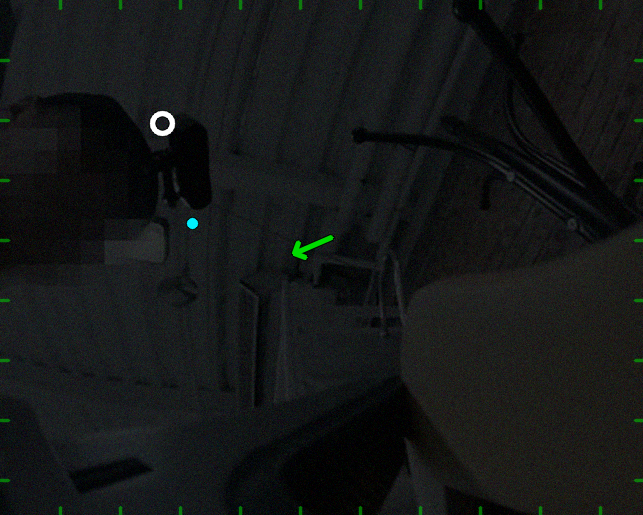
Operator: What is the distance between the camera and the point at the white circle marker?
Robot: approx. 5.0 feet
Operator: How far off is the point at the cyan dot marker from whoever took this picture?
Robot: approx. 5.9 feet
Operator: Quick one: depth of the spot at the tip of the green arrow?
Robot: approx. 6.5 feet
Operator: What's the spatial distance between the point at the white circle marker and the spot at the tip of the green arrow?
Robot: approx. 3.5 feet
